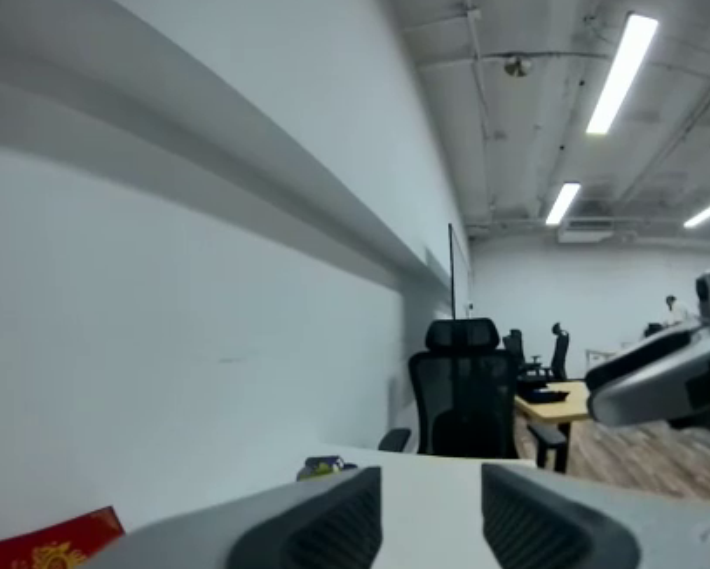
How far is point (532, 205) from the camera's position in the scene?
337.5 centimetres

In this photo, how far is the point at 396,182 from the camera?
1063 millimetres

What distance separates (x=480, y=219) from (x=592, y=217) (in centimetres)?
176.3

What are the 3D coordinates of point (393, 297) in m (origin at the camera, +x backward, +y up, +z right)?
(-1.319, -0.063, 0.191)

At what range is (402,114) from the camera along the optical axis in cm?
125.1

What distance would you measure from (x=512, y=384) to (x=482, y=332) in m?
0.27

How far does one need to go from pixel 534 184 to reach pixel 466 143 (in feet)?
4.31

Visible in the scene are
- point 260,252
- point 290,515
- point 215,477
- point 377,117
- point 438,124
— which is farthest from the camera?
point 438,124

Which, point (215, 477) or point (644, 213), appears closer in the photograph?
point (215, 477)

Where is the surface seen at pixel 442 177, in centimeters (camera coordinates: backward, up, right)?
(-220.6, 96.6, 72.0)

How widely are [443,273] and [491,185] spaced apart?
85.17 inches

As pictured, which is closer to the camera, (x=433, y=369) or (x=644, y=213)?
(x=433, y=369)

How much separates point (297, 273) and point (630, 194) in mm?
4512

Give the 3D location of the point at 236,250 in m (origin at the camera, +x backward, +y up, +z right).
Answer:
(-0.574, 0.077, -0.254)

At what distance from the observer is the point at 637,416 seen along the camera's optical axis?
0.08 metres

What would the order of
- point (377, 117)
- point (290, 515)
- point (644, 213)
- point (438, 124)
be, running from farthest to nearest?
point (644, 213) > point (438, 124) > point (377, 117) > point (290, 515)

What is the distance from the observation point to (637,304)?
9.015ft

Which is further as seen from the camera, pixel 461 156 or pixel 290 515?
pixel 461 156

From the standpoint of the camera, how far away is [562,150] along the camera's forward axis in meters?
2.30

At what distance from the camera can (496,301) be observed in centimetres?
386.3

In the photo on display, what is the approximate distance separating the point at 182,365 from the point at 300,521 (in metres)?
0.48

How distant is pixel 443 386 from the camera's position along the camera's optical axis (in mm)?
1044

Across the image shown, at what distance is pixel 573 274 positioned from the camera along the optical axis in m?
3.40
